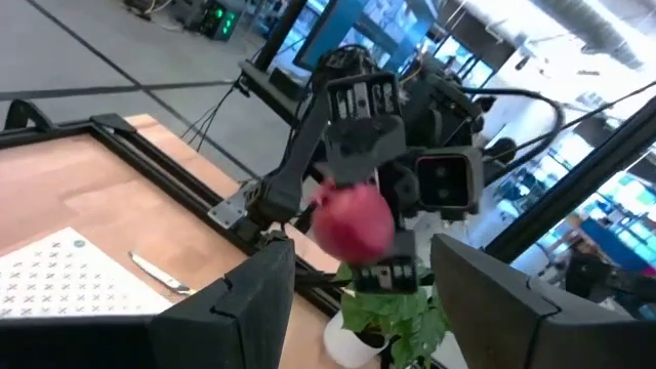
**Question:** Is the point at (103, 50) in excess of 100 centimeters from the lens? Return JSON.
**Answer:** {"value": true}

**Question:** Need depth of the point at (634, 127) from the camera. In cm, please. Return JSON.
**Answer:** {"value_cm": 43.7}

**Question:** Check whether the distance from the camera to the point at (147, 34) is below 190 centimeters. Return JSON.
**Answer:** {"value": false}

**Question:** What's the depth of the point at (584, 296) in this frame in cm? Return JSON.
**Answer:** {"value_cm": 57.8}

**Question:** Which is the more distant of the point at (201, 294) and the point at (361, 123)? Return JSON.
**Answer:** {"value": "point at (361, 123)"}

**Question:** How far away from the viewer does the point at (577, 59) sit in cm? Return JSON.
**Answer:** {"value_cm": 406.6}

